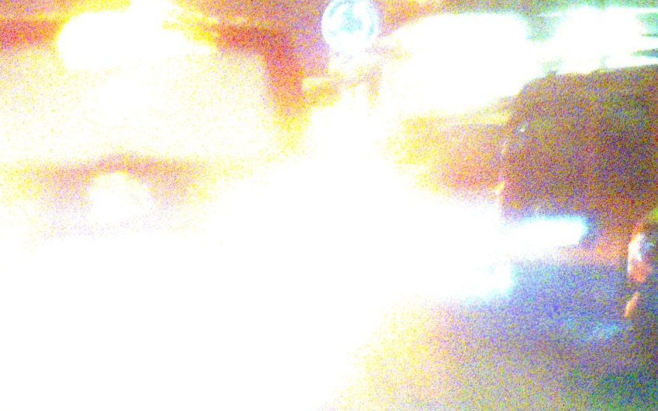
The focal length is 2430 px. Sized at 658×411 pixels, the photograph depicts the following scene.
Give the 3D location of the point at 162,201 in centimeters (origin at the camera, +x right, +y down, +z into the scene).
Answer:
(-68, -2, 984)

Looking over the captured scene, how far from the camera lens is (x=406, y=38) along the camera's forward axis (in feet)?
87.3

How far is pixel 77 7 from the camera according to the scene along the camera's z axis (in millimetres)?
9760

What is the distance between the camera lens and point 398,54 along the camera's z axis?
26641 millimetres

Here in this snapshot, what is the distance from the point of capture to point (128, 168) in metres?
9.83

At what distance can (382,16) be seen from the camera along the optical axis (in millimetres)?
26569

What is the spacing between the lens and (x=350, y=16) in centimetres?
2653

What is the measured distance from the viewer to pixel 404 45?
26594 mm

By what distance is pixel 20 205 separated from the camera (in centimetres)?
979

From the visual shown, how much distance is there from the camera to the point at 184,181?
9809 millimetres

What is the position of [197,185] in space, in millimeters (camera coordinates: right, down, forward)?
(-537, -81, 9862)
